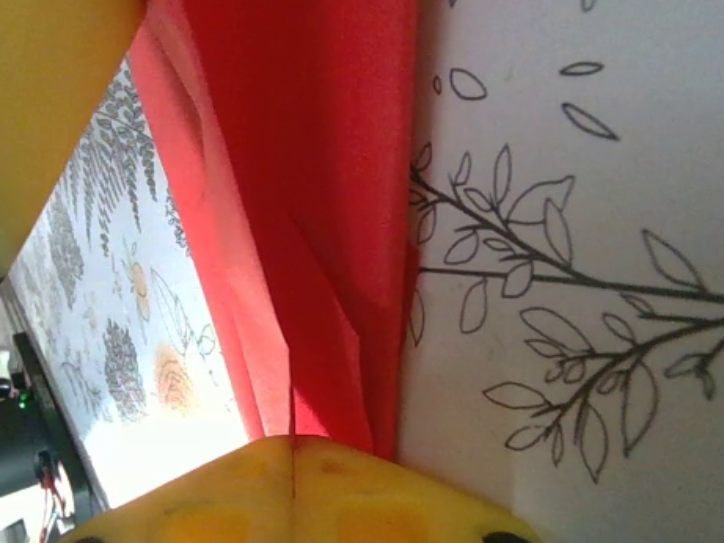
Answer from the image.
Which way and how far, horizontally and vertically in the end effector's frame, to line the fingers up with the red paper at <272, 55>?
0.003 m left / 0.060 m up

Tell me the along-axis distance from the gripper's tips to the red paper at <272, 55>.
0.007 m

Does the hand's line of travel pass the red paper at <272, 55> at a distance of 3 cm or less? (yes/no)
no

